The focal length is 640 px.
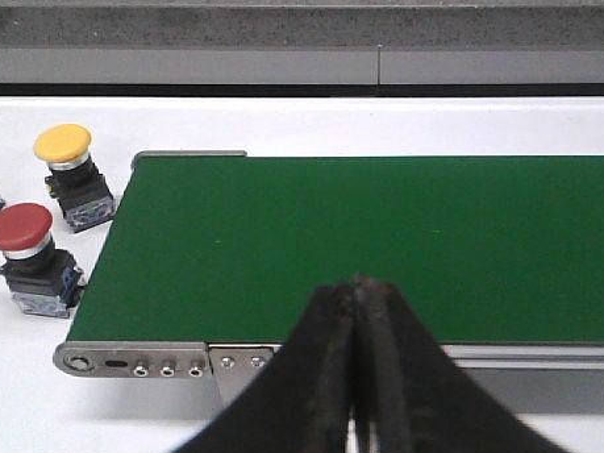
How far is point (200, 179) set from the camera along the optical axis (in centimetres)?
43.6

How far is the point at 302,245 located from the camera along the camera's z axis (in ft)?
1.282

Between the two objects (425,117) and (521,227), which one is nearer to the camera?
(521,227)

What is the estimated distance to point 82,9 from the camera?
1.830 ft

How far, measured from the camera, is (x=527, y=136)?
1.810 ft

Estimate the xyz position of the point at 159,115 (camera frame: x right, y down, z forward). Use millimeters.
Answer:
(-131, -103, 603)

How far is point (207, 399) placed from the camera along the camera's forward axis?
40.2 cm

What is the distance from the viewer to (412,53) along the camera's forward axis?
1.872ft

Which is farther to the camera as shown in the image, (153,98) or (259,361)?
(153,98)

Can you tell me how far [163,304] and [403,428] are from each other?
31.0 centimetres

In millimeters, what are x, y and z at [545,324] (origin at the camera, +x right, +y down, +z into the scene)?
(129, 52, 340)

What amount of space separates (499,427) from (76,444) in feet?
1.201

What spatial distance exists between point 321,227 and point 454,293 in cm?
9.2

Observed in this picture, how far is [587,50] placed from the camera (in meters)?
0.553

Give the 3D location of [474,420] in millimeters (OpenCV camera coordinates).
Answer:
(19, 21, 71)

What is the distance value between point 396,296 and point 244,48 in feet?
1.667

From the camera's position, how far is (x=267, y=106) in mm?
605

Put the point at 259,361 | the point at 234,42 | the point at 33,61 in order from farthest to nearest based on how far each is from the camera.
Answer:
the point at 33,61
the point at 234,42
the point at 259,361

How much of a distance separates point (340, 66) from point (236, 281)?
289 millimetres

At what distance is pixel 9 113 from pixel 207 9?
0.216 metres

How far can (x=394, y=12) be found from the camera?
1.753ft

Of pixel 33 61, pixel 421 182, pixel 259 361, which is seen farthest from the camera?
pixel 33 61
